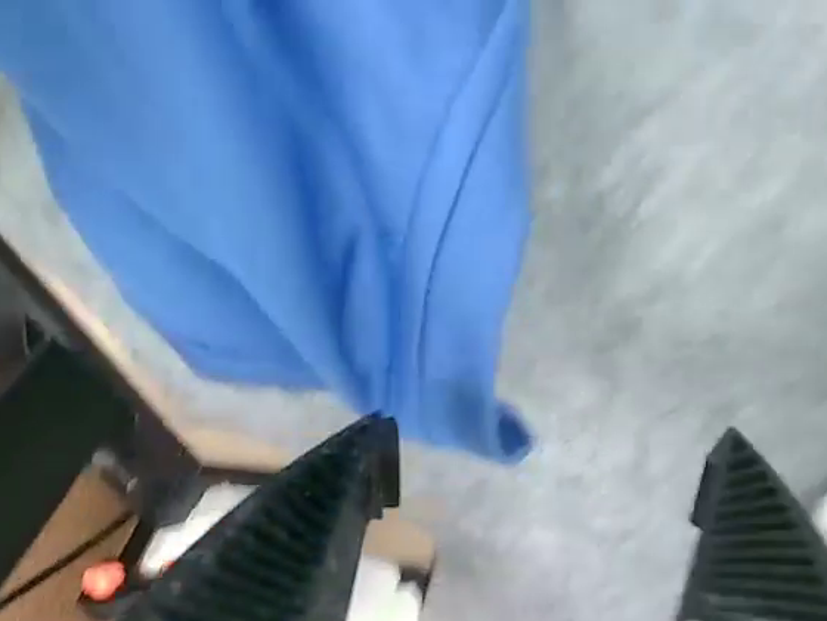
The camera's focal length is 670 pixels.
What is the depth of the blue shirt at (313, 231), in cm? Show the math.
Actual span ≈ 12.5 cm
Opposite edges: (79, 231), (526, 231)
Span in pixels = 526 − 79 = 447 px
Depth = focal length × actual span ÷ span in pixels = 670 × 12.5 ÷ 447 = 18.7 cm
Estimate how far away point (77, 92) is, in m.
0.162
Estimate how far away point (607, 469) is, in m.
0.233
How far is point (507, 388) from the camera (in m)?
0.217
